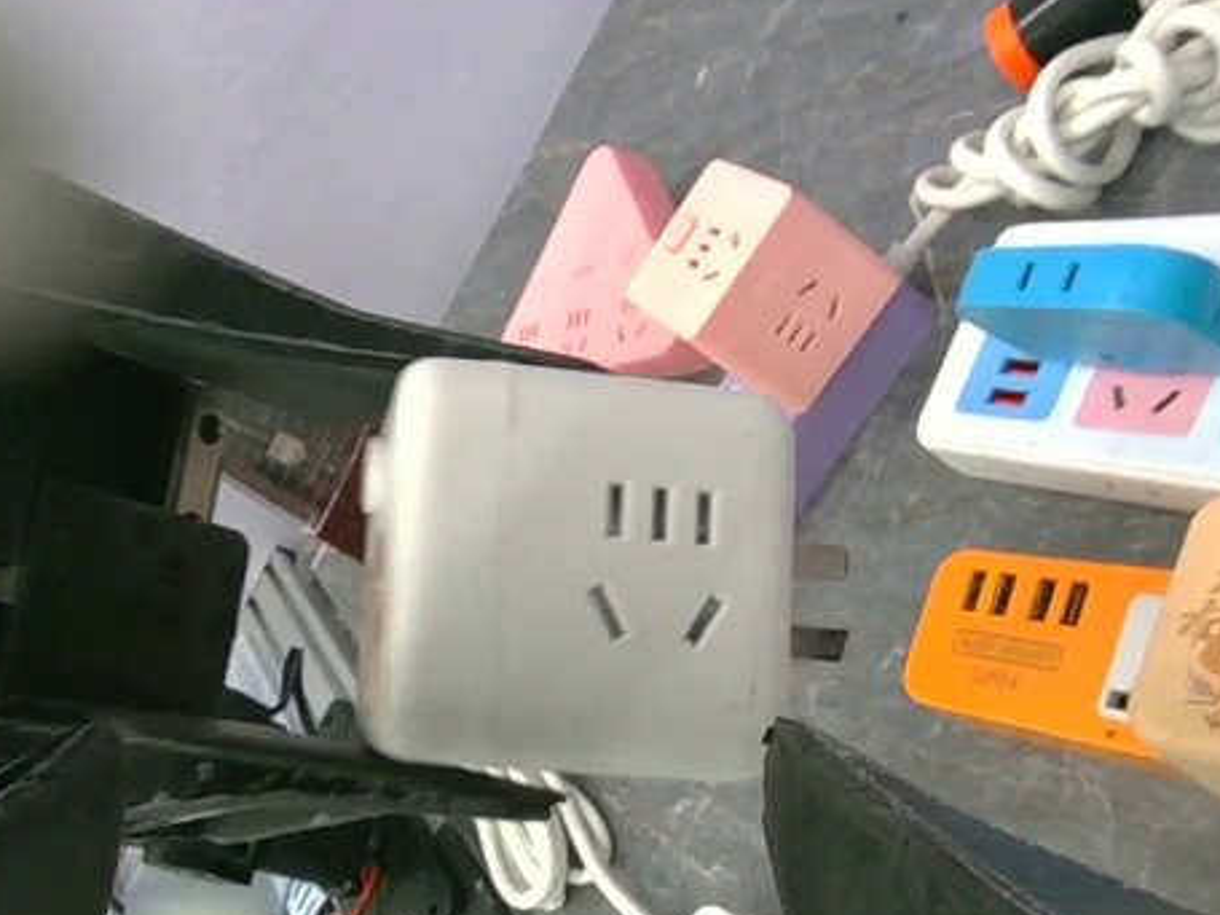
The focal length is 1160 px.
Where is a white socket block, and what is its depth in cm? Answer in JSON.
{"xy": [572, 489], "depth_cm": 15.8}
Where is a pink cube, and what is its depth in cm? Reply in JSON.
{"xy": [770, 288], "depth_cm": 38.8}
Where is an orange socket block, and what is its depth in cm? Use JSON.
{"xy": [1030, 621], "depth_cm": 32.3}
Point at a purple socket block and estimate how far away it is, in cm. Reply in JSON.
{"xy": [824, 427], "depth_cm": 43.1}
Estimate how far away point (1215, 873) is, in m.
0.29
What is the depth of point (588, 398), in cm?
16.1
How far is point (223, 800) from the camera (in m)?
0.18
